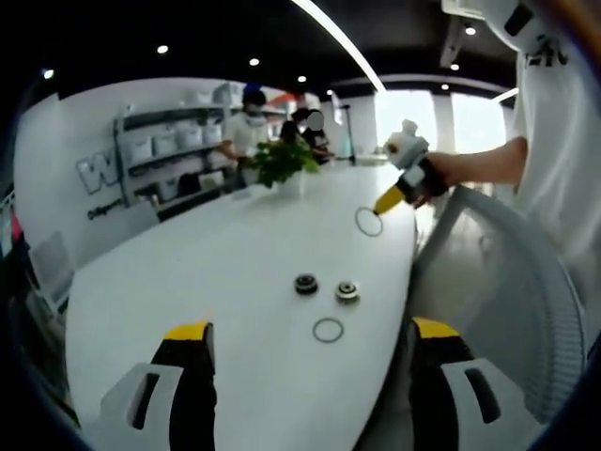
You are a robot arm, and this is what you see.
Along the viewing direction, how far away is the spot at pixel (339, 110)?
190.0 centimeters.

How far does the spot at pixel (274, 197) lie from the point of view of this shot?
104.1 centimeters.

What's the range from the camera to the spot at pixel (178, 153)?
175.9 centimeters.

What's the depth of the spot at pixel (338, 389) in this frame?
17.4 centimeters.

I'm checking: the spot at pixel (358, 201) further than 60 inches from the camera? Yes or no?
No.

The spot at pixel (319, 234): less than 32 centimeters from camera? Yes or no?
No.

